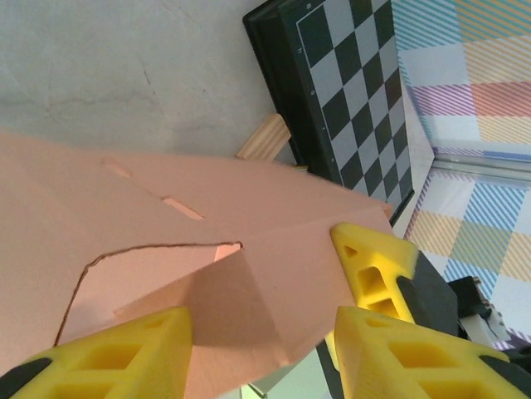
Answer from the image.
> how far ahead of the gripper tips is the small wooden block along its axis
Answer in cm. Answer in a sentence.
Ignoring sideways offset, the small wooden block is ahead of the fingertips along the gripper's pointing direction by 23.9 centimetres.
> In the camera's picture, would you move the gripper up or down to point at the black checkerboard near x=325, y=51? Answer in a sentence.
The gripper, to aim squarely at the black checkerboard, must move in the image up.
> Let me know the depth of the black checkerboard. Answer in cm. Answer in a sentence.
The photo places the black checkerboard at a depth of 29.9 centimetres.
